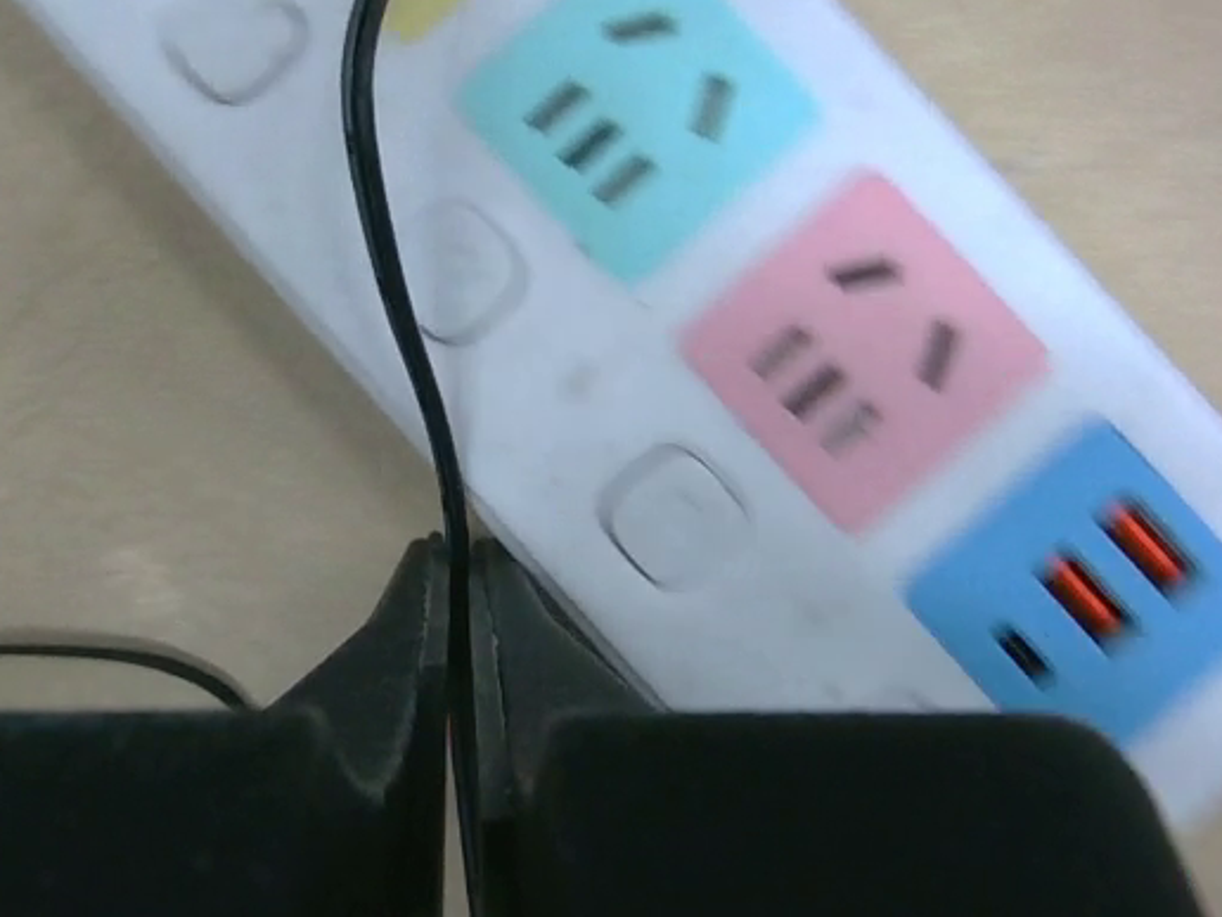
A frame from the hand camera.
Query: What would you say the width of the blue cube socket @ [635, 105] is (cm)? Roughly is fine. Answer in a sentence.
Result: The true width of the blue cube socket @ [635, 105] is 3 centimetres.
Query: Guess how far the white power strip @ [851, 460] is from the lens. [cm] Roughly is fine. Answer in a sentence.
Result: Relative to the camera, the white power strip @ [851, 460] sits at a depth of 13 centimetres.
Query: The white power strip @ [851, 460] is how far from the blue cube socket @ [635, 105] (cm)? Roughly is fine. Answer in a sentence.
Result: As the crow flies, the blue cube socket @ [635, 105] to the white power strip @ [851, 460] is 5 centimetres.
